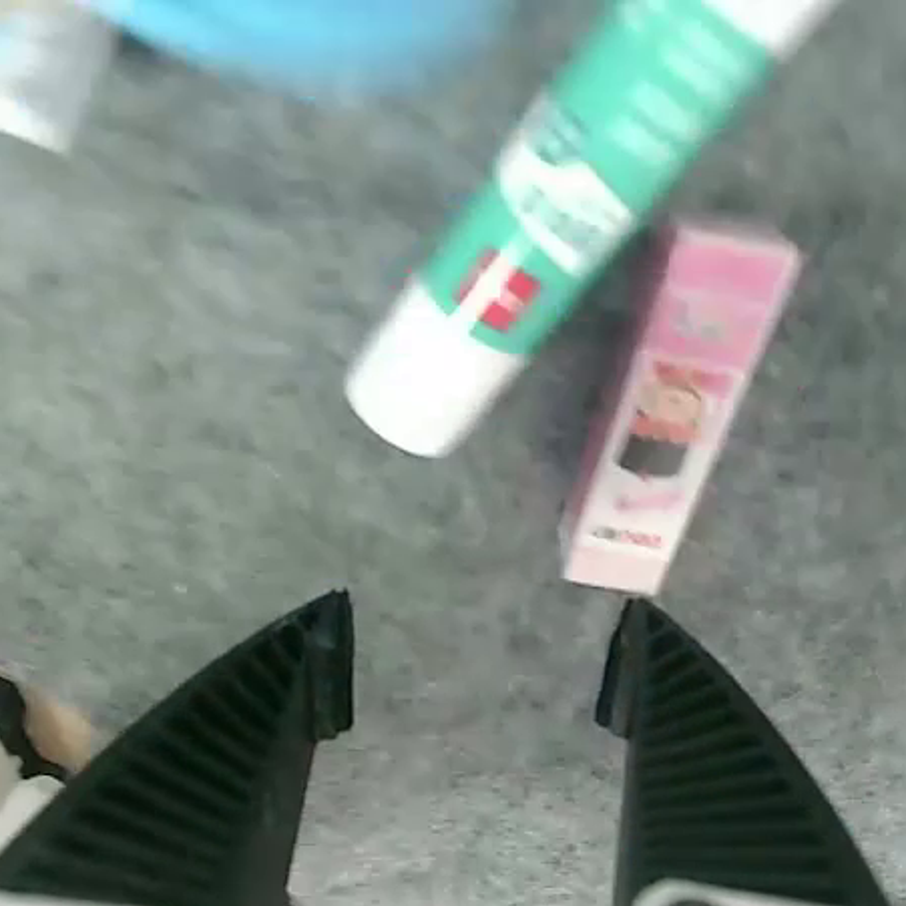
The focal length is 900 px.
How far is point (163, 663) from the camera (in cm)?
19.3
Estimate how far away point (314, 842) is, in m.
0.220
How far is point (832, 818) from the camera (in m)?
0.089
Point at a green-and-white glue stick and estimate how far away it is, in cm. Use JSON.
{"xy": [573, 183], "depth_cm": 11.4}
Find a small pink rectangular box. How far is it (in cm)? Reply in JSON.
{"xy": [680, 402], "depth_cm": 13.3}
